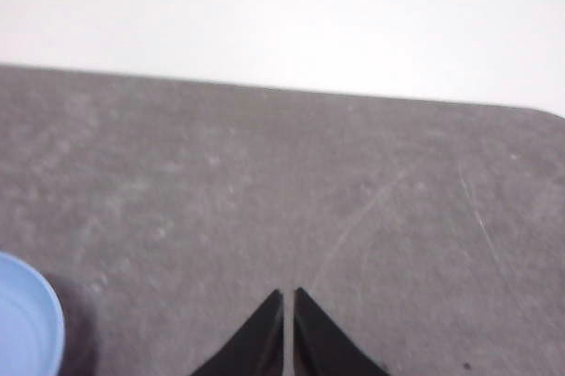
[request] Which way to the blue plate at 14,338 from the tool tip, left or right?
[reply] left
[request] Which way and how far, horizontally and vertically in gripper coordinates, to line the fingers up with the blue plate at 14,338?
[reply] 6.3in to the left, 3.5in down
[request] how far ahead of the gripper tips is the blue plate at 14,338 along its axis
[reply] 3.8in
